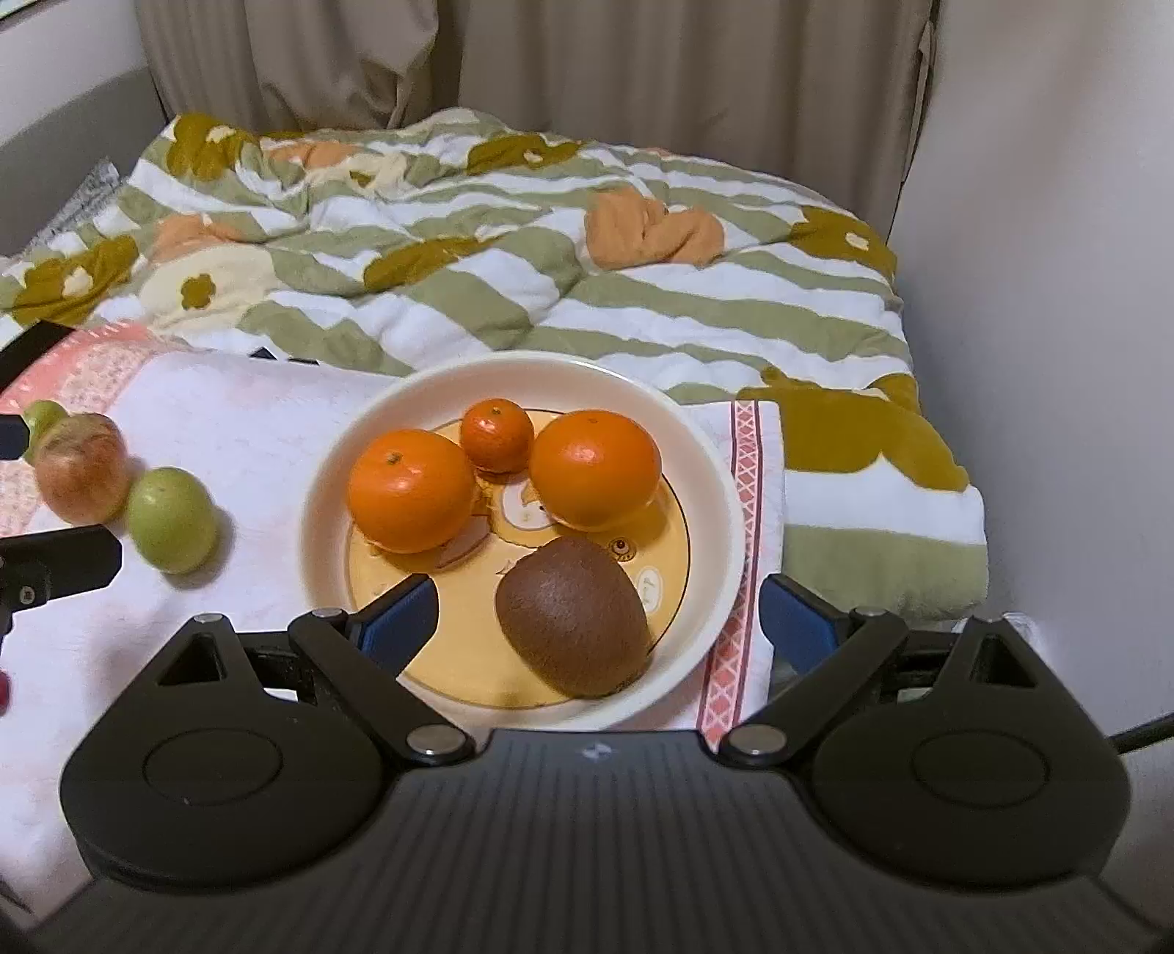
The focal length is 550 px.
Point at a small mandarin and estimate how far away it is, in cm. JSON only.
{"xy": [497, 435], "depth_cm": 26.0}
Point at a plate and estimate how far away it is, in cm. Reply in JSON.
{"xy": [705, 470], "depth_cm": 25.6}
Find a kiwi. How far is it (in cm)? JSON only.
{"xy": [574, 618], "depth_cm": 19.4}
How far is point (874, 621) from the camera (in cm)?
8.6
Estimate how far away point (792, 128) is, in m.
1.082
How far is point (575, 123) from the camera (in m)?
1.183
